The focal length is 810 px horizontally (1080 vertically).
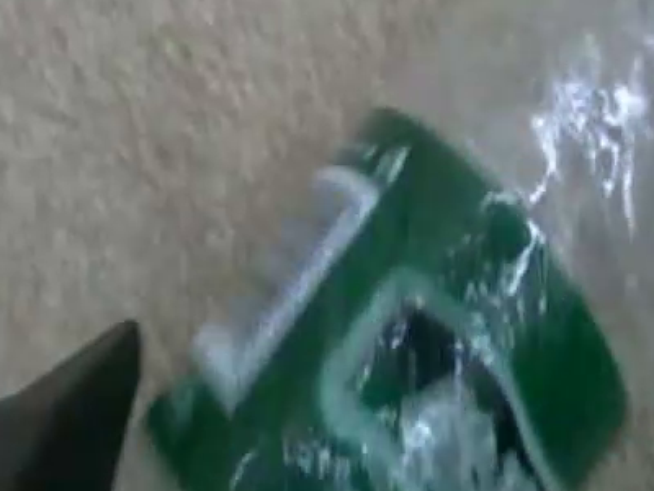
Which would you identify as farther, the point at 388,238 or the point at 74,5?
the point at 74,5

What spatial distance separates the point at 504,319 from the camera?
0.369ft

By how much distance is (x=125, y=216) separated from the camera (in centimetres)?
17.8

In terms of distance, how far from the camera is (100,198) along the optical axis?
17.9 cm

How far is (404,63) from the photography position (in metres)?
0.182

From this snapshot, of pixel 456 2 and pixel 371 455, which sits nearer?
pixel 371 455

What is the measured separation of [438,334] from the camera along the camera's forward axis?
0.113 meters

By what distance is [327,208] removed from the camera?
0.130 metres

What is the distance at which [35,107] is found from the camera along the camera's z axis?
18.4 cm

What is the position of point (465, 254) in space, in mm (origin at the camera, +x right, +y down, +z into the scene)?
(20, 1, 116)

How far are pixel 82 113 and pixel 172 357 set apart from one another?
1.86 inches

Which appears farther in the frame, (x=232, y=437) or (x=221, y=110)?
(x=221, y=110)

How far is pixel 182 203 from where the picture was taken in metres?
0.178

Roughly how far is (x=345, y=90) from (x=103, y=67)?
0.181 feet

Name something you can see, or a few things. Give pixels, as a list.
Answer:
- clear bottle (425, 405)

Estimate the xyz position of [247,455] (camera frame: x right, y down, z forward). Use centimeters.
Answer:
(-1.1, 2.2, 11.4)

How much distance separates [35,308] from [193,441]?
0.071 metres

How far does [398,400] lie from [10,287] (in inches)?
4.01
